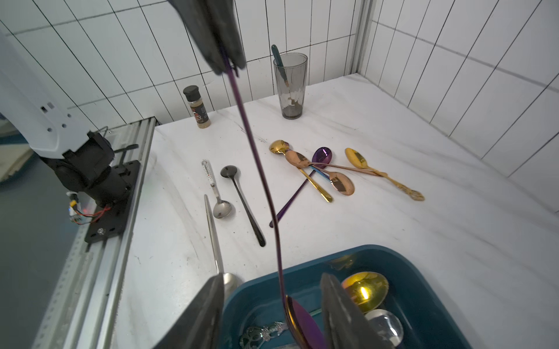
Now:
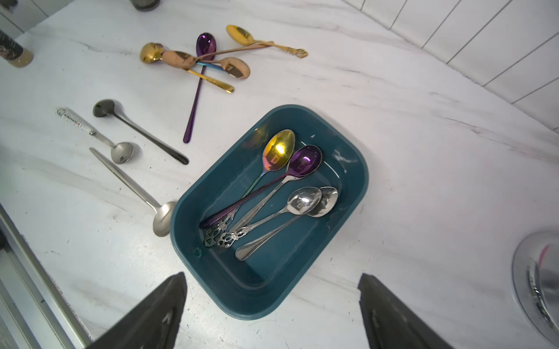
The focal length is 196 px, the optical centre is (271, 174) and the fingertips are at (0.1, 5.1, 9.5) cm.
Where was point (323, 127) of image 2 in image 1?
[426, 296]
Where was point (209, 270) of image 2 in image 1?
out of view
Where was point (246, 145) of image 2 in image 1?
[326, 262]
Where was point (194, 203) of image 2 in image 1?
[252, 294]
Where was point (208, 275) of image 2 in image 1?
out of view
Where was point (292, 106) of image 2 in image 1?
[393, 253]
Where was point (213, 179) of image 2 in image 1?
[280, 282]
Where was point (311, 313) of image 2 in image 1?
out of view
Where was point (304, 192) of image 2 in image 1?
out of view
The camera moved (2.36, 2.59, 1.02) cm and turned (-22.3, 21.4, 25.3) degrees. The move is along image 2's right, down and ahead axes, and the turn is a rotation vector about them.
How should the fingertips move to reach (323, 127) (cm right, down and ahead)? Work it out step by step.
Same point in image 1: (426, 296)
Lens distortion: small, but non-square pixels can throw off triangulation
Depth ≈ 27.7 cm
Right of the camera ≈ 7.3 cm
Down from the camera ≈ -6.2 cm
Offset = (right, down, depth) - fingertips = (7.3, -6.2, 27.7) - (0.1, 5.1, 9.5) = (7.2, -11.3, 18.2) cm
Between the fingers? no
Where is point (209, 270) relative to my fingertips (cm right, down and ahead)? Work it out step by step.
Same point in image 1: out of view, so can't triangulate
Depth ≈ 24.4 cm
Right of the camera ≈ -7.7 cm
Down from the camera ≈ 11.1 cm
Offset = (right, down, depth) - fingertips = (-7.7, 11.1, 24.4) - (0.1, 5.1, 9.5) = (-7.8, 6.0, 14.9) cm
Between the fingers? no
